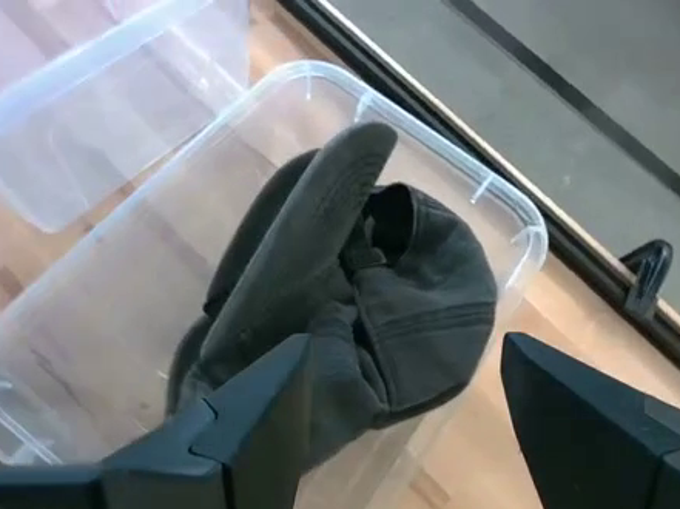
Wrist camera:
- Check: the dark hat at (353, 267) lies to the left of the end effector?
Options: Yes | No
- Yes
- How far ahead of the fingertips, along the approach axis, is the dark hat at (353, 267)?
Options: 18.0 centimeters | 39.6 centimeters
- 18.0 centimeters
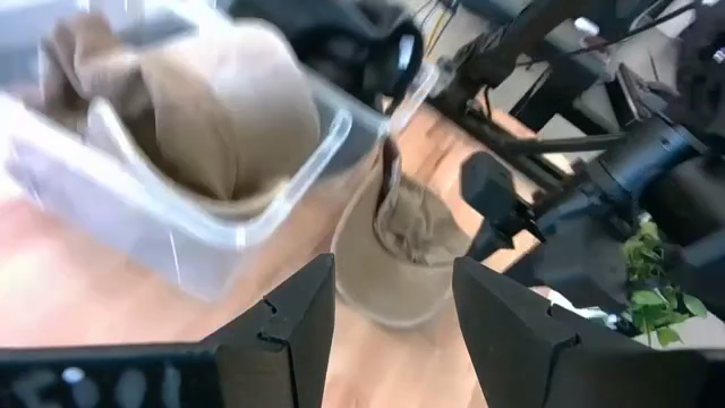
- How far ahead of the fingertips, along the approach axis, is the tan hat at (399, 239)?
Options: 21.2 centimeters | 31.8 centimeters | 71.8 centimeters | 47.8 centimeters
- 31.8 centimeters
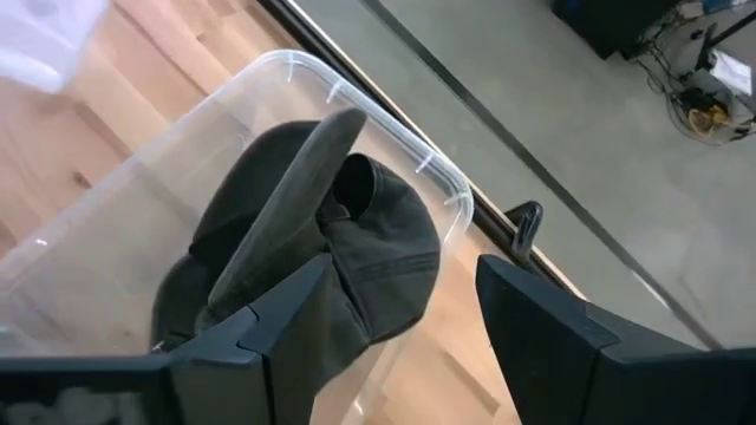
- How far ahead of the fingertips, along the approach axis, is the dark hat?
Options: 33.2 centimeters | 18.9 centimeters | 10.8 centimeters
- 10.8 centimeters
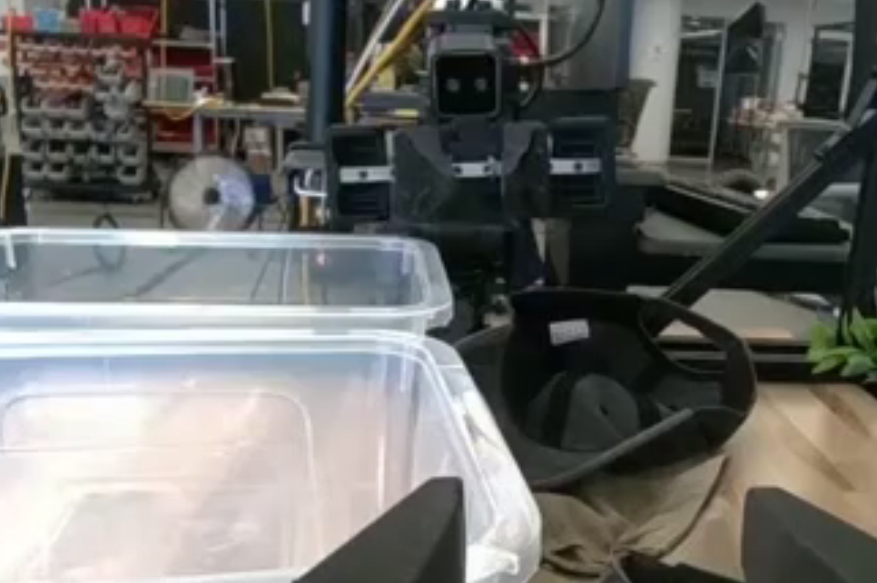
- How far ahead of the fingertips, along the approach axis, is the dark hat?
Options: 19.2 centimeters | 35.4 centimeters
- 35.4 centimeters
